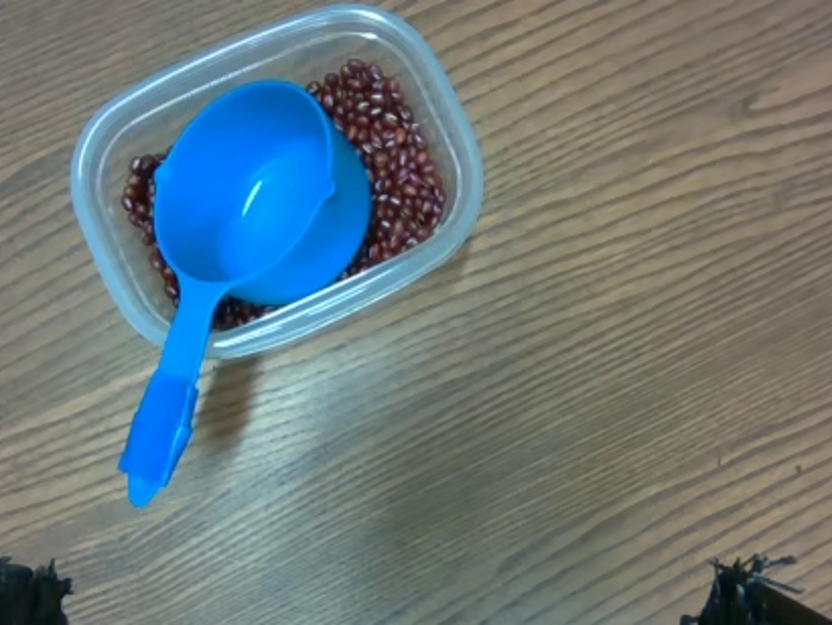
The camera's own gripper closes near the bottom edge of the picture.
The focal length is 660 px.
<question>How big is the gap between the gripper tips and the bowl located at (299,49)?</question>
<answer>Approx. 10 in.</answer>
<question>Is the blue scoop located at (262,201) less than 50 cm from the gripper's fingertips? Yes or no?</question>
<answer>Yes.</answer>
